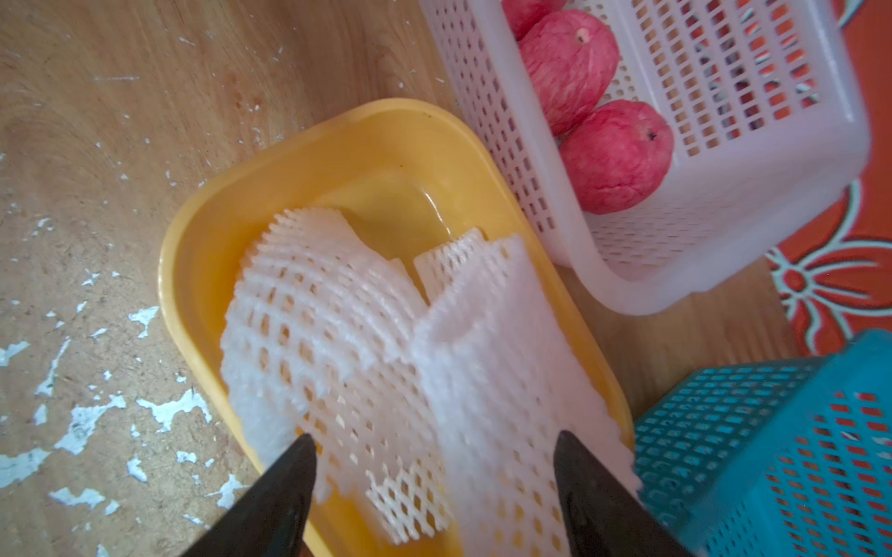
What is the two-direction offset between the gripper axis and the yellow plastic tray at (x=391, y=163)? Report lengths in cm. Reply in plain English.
The alignment correction needed for the yellow plastic tray at (x=391, y=163) in the gripper's frame is 3 cm left and 5 cm up.
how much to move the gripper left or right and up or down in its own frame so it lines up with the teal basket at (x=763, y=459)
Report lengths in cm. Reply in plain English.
The alignment correction needed for the teal basket at (x=763, y=459) in the gripper frame is 17 cm right and 7 cm down.
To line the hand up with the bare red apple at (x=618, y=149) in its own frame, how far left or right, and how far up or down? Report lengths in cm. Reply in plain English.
To line the gripper up with the bare red apple at (x=618, y=149) in its own frame, it should move 12 cm right and 6 cm up.
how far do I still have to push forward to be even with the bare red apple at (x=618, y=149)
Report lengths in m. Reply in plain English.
The approach-axis offset between the TCP and the bare red apple at (x=618, y=149) is 0.15 m.
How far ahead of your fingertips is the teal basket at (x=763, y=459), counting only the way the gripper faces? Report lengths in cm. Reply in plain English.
Only counting the approach direction, the teal basket at (x=763, y=459) is forward of the fingertip plane by 4 cm.
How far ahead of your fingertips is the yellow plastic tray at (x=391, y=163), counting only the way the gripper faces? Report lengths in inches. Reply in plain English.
In the gripper's forward direction, the gap from the tips to the yellow plastic tray at (x=391, y=163) measures 6 in.
